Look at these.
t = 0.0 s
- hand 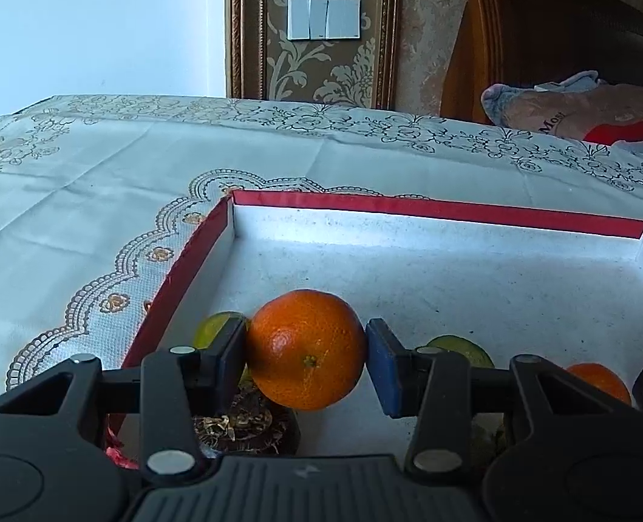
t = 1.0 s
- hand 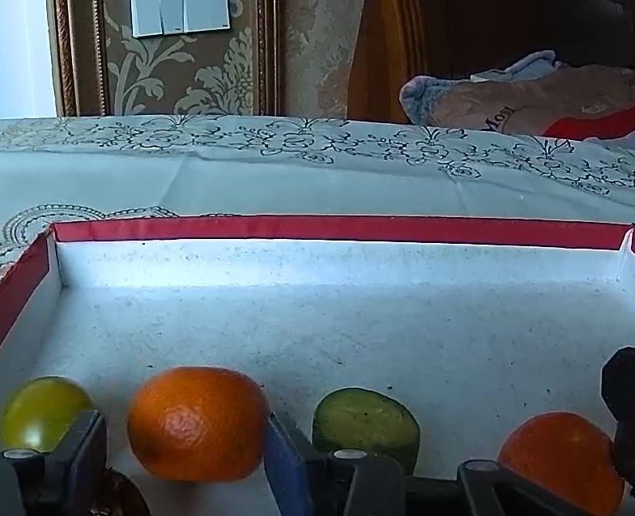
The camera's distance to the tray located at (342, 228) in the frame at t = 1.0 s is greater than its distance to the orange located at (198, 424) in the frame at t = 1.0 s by 14.1 centimeters.
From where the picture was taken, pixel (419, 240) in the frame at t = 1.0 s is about 29.8 centimeters away.
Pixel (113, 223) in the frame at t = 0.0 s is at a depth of 31.1 centimeters.
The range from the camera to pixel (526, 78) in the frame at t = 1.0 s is 137.1 centimeters.
